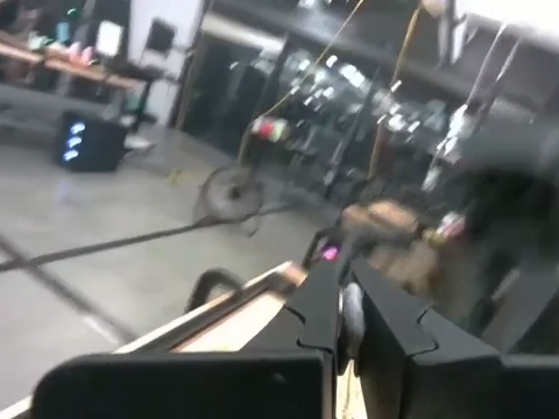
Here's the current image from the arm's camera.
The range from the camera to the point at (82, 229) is 2.52 m.
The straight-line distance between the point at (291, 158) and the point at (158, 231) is 2.30 m.
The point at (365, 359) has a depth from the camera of 0.08 m.
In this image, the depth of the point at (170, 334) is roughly 0.57 m.
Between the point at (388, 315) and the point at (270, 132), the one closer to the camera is the point at (388, 315).
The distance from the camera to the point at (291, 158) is 4.78 m.
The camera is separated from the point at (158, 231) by 2.89 m.
